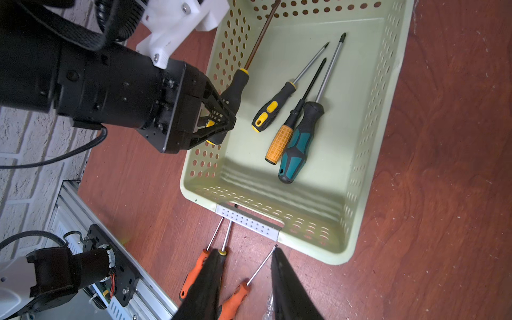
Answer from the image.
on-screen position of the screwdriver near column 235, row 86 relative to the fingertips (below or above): above
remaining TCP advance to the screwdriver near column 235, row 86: 7 inches
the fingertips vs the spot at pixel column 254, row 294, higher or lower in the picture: higher
